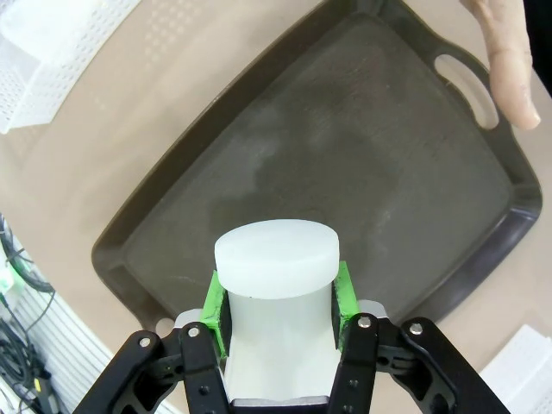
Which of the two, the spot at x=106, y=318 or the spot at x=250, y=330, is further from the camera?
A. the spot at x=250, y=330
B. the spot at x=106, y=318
B

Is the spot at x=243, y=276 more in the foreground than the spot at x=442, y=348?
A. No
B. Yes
A

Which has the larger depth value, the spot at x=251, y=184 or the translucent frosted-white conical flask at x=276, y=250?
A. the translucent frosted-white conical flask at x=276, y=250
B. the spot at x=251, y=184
B

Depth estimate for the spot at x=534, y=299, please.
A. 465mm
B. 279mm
B

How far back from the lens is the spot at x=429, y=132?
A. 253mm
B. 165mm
A

